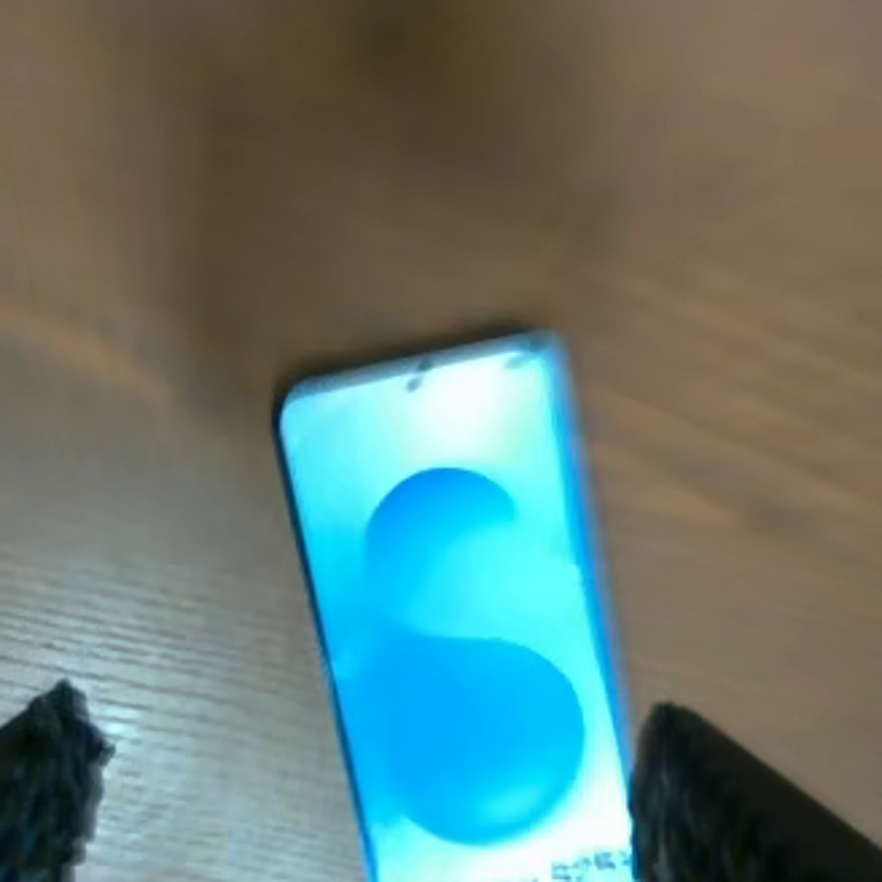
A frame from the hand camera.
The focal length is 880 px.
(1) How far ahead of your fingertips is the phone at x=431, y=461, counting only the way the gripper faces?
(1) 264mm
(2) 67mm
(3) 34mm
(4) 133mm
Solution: 4
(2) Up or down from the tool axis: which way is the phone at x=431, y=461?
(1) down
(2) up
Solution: 1
